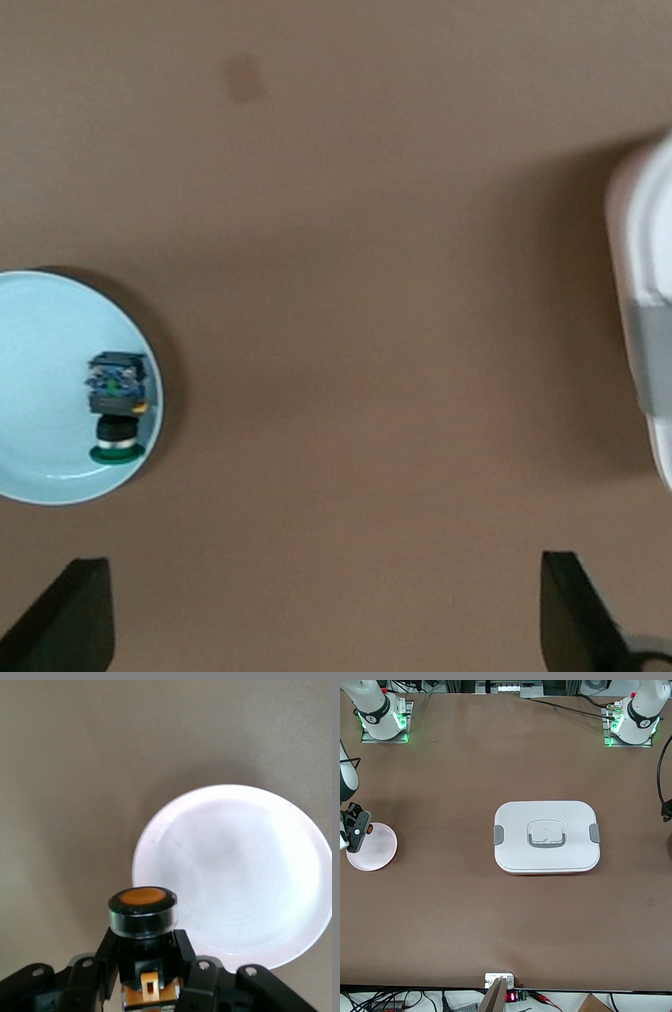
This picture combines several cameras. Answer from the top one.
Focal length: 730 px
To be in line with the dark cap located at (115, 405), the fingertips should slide 17.9 centimetres to the left.
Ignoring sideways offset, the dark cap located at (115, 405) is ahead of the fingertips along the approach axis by 35.6 centimetres.
